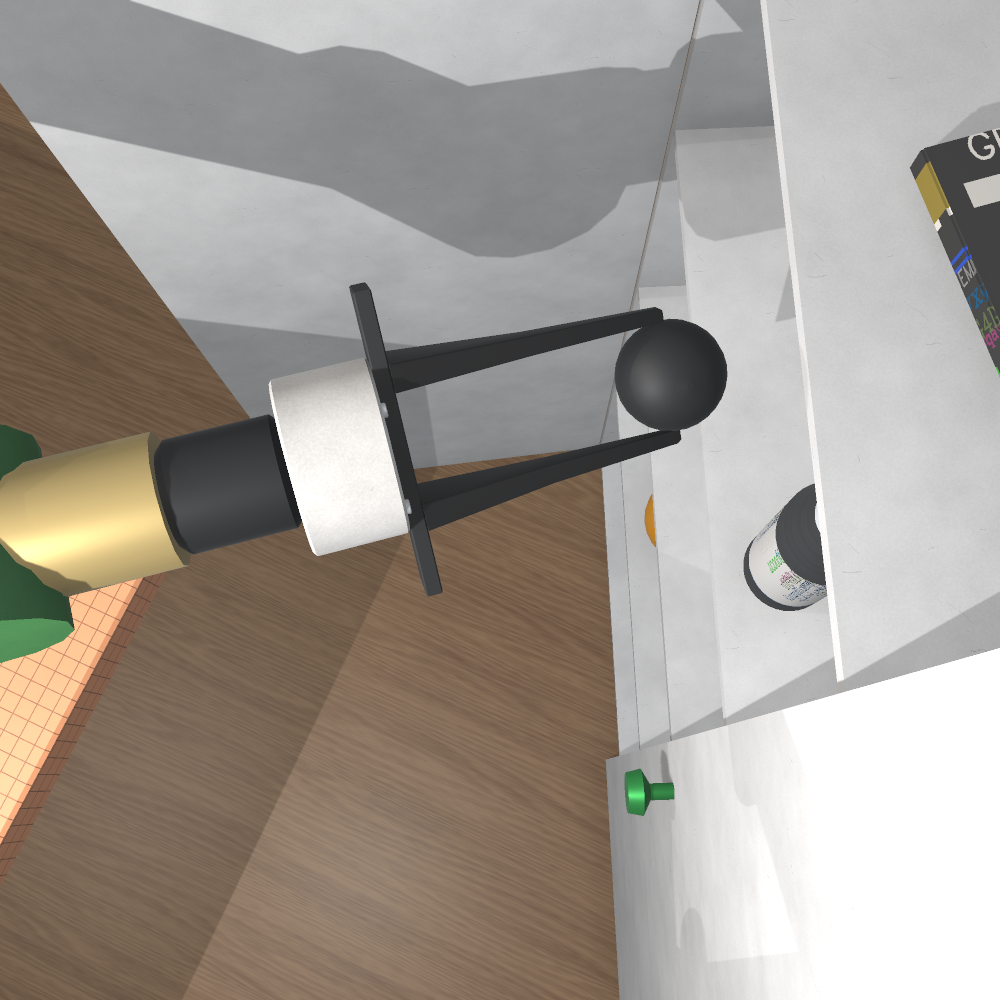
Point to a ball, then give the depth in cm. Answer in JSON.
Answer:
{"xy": [671, 375], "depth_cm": 36.8}

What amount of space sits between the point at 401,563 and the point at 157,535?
2.902 ft

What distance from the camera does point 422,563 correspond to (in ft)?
1.248

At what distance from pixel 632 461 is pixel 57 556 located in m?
0.737

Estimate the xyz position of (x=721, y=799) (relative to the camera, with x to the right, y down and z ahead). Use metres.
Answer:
(0.101, 0.136, 0.494)

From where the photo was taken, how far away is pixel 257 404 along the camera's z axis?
998 mm

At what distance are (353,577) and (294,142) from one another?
679mm

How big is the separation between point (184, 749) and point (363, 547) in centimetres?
29.3

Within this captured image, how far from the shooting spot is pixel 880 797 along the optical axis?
0.898 ft

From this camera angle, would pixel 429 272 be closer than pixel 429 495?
No

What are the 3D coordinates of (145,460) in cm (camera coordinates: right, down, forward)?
(-11.3, -1.3, 34.7)

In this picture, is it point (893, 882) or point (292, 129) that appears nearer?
point (893, 882)

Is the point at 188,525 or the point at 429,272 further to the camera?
the point at 429,272

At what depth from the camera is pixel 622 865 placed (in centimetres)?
101.3

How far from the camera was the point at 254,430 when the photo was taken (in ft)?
1.170

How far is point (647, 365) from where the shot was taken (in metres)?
0.371

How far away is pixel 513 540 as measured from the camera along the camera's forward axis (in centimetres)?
123.3

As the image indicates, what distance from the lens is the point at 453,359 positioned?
36.1cm
